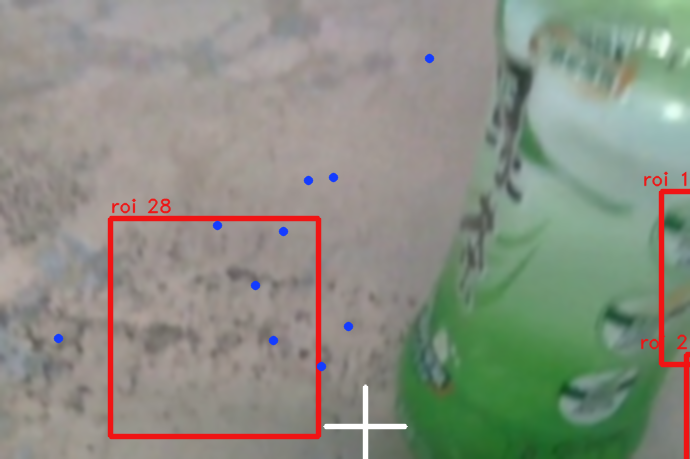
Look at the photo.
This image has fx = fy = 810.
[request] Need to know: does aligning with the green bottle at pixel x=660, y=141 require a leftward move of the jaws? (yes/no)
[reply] no
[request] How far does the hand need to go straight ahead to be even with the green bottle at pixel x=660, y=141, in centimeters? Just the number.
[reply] 4.3
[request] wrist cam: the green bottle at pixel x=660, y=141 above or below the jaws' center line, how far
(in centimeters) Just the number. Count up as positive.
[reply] +2.1
